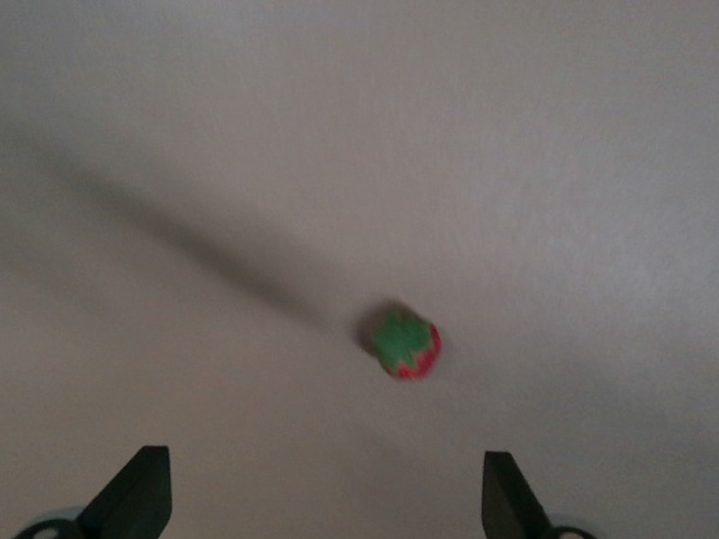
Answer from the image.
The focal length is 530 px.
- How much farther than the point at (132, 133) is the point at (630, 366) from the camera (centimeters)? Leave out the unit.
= 4.4
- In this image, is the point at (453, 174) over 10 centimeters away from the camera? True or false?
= true
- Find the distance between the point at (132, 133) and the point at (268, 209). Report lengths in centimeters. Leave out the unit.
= 6.7
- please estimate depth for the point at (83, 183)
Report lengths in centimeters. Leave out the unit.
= 23.8
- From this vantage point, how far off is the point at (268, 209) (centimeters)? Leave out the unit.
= 24.6
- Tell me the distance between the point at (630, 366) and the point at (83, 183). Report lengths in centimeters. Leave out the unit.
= 28.5
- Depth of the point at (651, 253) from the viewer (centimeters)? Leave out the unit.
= 26.2
